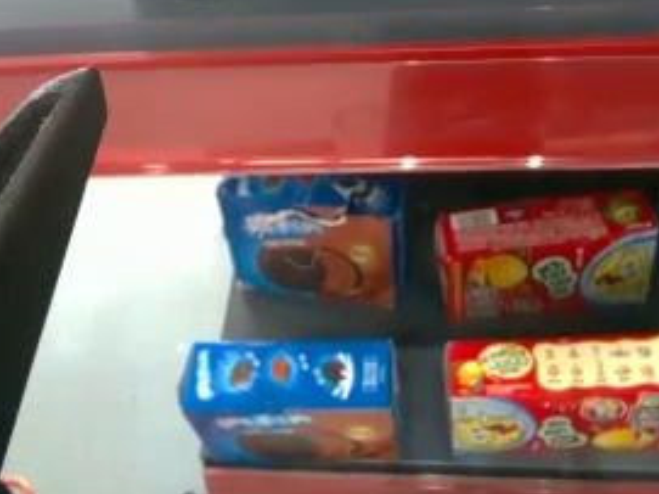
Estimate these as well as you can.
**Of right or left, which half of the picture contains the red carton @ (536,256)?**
Right.

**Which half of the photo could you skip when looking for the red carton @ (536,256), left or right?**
Left.

